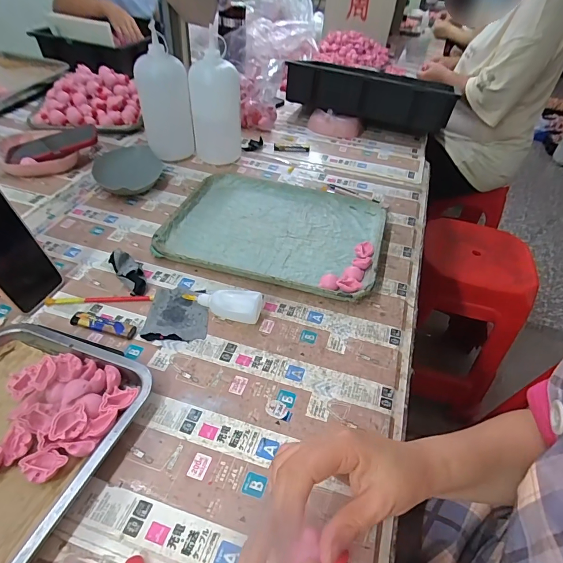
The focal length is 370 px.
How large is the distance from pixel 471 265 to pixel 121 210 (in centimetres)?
83.1

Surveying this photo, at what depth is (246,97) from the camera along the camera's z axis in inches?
35.71

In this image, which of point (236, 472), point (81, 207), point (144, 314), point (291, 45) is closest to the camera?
point (236, 472)

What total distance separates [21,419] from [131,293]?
0.20 metres

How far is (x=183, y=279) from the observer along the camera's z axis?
53.8 centimetres

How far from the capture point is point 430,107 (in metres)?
0.88

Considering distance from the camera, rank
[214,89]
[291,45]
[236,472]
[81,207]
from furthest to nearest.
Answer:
[291,45], [214,89], [81,207], [236,472]

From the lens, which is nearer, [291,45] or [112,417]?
[112,417]

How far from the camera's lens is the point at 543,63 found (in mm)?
1046

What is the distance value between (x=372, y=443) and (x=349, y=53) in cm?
160.3

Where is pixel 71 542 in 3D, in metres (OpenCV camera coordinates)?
(-0.172, 0.215, 0.285)

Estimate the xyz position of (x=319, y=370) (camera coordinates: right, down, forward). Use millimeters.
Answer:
(45, 106, 429)

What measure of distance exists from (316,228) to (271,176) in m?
0.20

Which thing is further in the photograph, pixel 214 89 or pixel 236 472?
pixel 214 89

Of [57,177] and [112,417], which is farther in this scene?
[57,177]

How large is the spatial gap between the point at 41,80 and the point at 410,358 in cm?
114.4

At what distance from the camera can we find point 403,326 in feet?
1.62

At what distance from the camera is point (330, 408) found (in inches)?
15.39

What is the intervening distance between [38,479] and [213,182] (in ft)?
1.80

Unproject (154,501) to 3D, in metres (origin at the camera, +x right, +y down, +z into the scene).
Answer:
(-0.113, 0.196, 0.312)

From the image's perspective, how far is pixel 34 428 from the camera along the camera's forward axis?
1.126 ft

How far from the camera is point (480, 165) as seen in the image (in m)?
1.25

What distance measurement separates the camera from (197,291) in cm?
52.1
